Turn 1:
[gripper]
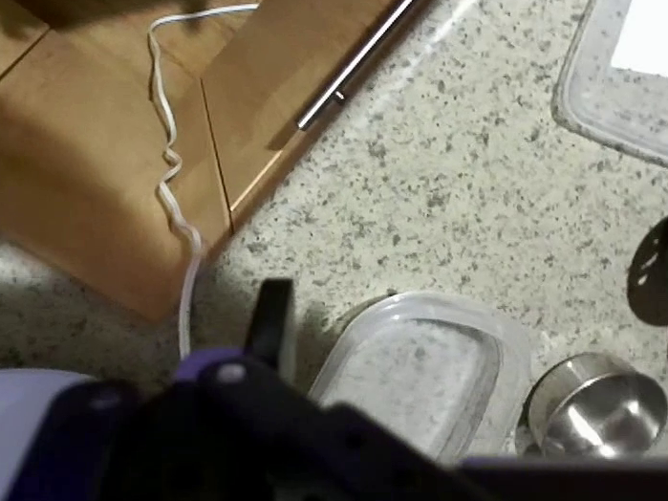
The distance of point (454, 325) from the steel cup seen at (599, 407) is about 142 millimeters.
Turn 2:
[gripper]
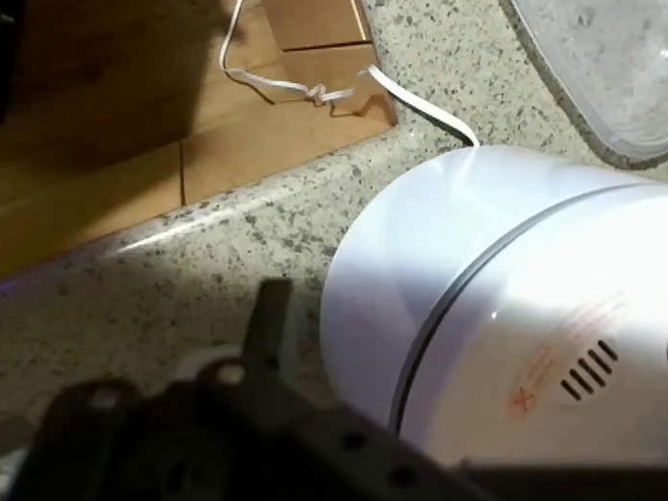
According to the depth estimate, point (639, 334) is 307 millimeters from the camera.
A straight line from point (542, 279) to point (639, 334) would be 53 millimeters long.
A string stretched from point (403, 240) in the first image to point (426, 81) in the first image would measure 114 millimeters.
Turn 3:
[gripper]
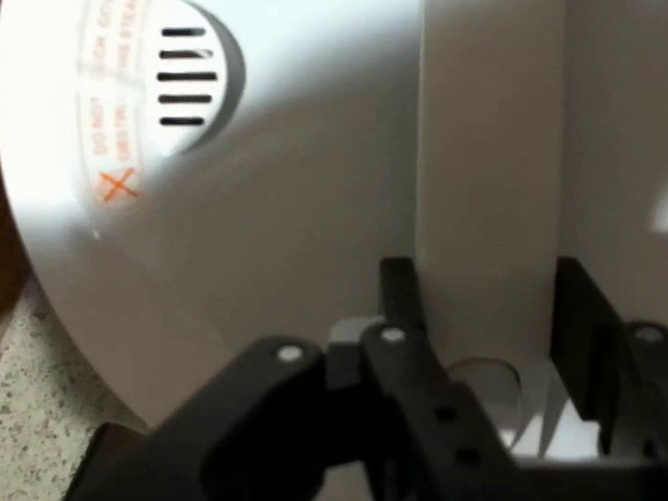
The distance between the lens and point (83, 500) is 89 millimeters.
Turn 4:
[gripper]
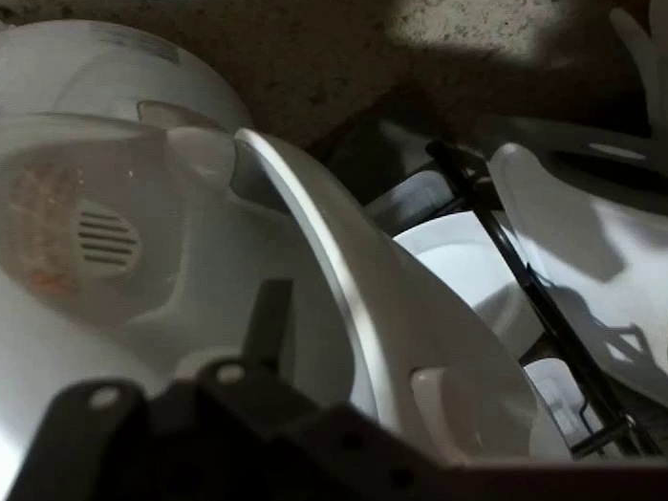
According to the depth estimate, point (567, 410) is 505 millimeters from the camera.
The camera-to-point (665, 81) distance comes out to 677 millimeters.
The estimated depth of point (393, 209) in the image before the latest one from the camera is 187 millimeters.
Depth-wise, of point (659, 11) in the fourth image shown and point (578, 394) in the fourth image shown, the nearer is point (578, 394) in the fourth image shown.
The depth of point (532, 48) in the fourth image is 644 millimeters.
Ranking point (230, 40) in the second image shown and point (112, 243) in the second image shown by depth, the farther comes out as point (230, 40) in the second image shown.
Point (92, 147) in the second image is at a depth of 1339 millimeters.
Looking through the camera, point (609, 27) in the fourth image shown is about 650 millimeters away.
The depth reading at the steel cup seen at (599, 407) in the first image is 564 millimeters.
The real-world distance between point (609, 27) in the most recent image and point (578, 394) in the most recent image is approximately 360 millimeters.
